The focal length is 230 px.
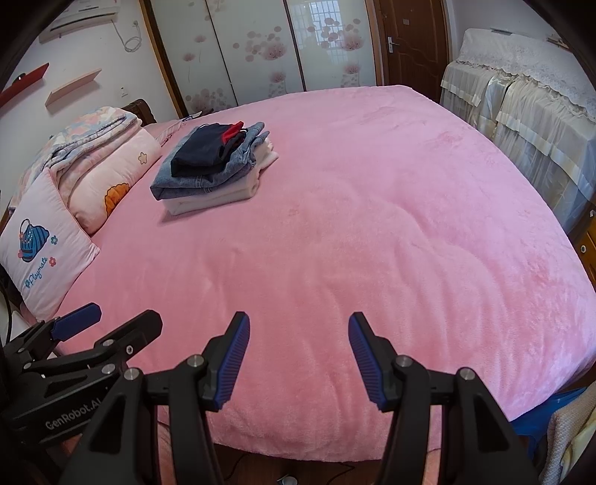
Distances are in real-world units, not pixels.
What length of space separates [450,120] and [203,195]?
92.0cm

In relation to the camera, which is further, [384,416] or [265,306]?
[265,306]

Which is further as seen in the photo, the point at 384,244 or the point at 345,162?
the point at 345,162

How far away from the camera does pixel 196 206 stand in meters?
0.519

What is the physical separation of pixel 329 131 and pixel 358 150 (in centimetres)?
18.5

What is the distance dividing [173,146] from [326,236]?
1164mm

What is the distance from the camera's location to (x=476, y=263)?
0.927 ft

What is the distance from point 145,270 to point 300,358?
37.8 cm

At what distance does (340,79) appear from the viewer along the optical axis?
161.1 centimetres

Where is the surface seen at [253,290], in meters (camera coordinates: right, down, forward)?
(-0.068, 0.050, 0.336)

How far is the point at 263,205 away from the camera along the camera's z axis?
18.52 inches

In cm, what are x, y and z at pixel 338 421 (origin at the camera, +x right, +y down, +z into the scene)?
(4.5, 18.2, 20.5)

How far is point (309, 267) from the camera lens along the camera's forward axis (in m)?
0.343

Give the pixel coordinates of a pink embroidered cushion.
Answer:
(48, 257)

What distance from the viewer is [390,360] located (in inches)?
3.08

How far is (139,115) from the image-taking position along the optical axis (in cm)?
124.3

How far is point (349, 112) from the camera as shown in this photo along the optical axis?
800mm

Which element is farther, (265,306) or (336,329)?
(265,306)
